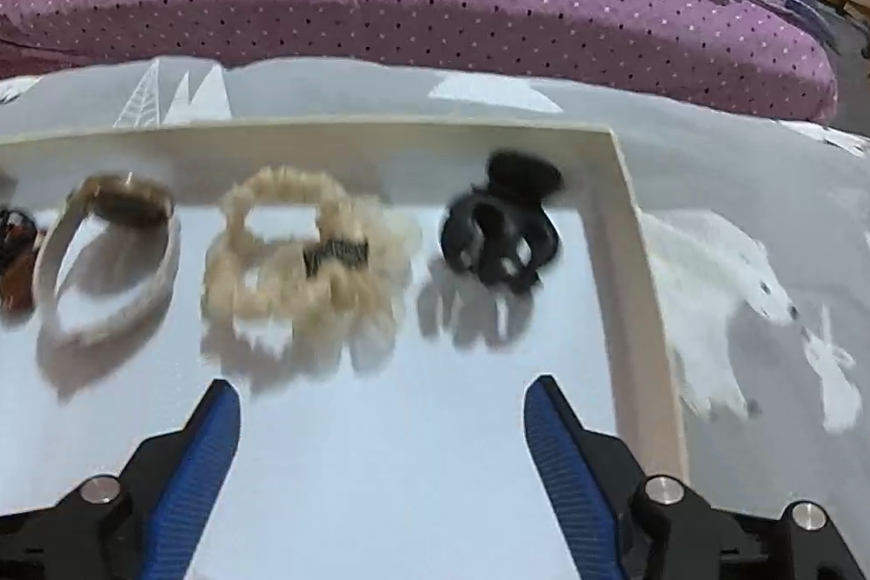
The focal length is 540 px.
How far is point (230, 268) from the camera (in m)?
0.208
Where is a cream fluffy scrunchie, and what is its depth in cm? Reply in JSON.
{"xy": [312, 285], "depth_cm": 19.1}
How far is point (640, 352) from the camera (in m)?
0.186
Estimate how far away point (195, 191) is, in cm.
23.9
